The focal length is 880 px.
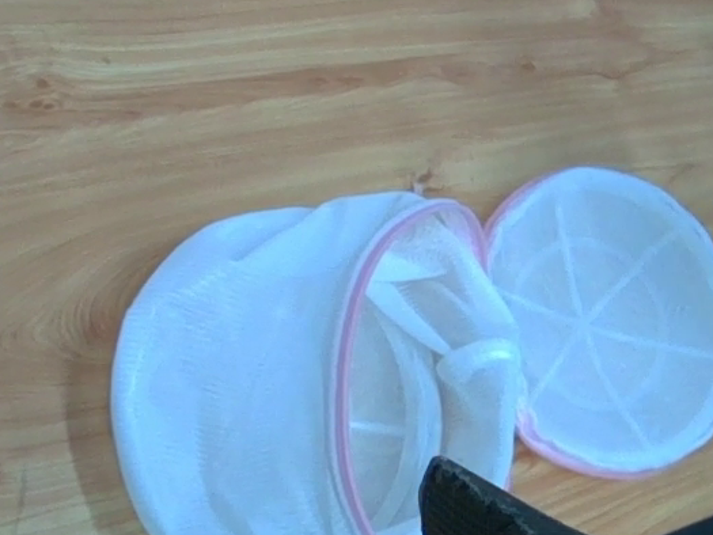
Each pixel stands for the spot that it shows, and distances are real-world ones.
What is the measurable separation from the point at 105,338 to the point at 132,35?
0.150 m

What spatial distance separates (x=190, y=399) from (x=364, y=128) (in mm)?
192

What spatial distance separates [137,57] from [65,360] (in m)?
0.152

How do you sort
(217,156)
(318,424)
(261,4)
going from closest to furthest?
(318,424) < (217,156) < (261,4)

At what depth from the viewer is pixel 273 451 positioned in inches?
12.37

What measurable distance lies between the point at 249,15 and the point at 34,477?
252 millimetres

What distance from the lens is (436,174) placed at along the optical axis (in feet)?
1.567

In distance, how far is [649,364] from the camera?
499 millimetres

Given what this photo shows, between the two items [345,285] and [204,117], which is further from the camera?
[204,117]

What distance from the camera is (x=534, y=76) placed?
53.3 centimetres

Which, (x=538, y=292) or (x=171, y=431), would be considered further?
(x=538, y=292)

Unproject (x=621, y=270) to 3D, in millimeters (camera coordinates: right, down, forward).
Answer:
(137, 4, 515)

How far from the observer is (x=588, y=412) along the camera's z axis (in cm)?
46.9

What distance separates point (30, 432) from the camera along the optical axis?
0.334 m

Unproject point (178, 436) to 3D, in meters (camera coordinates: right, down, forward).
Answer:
(-0.067, 0.063, 0.323)

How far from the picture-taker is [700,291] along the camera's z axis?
517 mm

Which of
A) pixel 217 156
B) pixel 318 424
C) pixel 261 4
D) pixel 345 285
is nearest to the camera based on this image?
pixel 318 424

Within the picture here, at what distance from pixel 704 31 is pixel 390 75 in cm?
23.6

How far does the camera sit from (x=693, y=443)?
1.559ft

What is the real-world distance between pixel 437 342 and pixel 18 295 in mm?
181

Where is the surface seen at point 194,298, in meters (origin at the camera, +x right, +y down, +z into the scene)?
(-0.063, 0.012, 0.339)

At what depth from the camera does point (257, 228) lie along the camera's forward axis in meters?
0.372

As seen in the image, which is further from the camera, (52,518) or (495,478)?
(495,478)
